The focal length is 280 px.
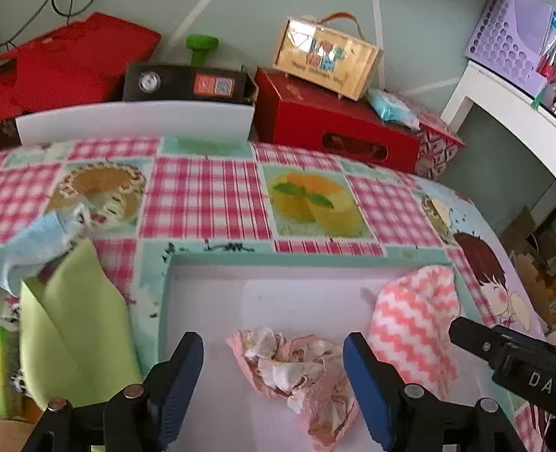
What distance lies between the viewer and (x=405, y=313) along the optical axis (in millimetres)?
185

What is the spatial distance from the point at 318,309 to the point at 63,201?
10.77 inches

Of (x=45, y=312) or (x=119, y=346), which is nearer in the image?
(x=45, y=312)

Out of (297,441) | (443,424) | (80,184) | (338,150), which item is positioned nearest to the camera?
(443,424)

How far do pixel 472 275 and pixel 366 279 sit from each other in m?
0.200

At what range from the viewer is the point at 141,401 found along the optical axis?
0.196 ft

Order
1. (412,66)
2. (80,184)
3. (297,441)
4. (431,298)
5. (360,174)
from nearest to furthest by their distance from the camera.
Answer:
(297,441) < (431,298) < (80,184) < (360,174) < (412,66)

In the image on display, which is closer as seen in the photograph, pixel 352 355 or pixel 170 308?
pixel 352 355

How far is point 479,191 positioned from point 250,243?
126.9cm

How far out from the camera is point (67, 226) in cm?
18.1

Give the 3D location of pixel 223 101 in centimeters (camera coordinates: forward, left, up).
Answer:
(37.9, 7.9, 18.9)

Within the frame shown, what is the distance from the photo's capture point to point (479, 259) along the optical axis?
33.8cm

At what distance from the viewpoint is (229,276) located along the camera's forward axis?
0.679ft

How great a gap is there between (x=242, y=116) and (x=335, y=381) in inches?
14.33

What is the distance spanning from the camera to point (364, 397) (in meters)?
0.078

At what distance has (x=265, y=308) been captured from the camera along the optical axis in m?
0.201

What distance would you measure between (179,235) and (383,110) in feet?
1.605

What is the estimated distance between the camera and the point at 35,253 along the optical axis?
0.155 metres

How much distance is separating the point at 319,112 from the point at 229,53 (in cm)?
30.8

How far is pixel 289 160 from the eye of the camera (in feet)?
1.170

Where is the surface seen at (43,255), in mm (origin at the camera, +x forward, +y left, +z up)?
(157, 183, -15)

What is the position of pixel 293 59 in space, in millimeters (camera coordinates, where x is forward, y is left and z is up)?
(514, -34, 361)

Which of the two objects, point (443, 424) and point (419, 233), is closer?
point (443, 424)
